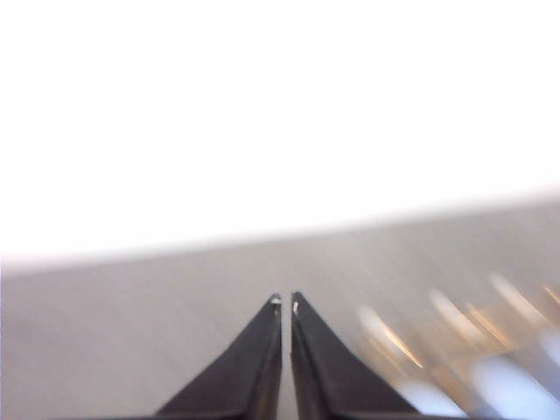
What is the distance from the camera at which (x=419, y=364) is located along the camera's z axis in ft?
1.754

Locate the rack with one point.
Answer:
[456, 328]

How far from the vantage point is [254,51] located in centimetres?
63.3

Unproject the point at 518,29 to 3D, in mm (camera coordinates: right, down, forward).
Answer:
(422, -330, 725)

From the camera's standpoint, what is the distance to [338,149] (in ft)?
2.487

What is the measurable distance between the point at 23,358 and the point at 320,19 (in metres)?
0.654

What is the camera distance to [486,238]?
0.779m

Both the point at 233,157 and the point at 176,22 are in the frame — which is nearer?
the point at 176,22

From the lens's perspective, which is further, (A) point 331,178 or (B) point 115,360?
(A) point 331,178

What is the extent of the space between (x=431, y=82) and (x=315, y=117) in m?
0.227

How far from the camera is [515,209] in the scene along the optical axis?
0.867 m

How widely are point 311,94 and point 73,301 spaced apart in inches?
20.37

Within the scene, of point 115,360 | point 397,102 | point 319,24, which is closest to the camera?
point 115,360

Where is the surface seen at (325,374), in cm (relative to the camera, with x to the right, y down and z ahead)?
(0.8, 3.2, 7.7)

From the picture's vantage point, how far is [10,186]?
651 millimetres

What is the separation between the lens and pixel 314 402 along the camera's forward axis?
80 mm

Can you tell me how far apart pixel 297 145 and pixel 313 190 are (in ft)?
0.339

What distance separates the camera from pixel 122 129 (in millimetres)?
648
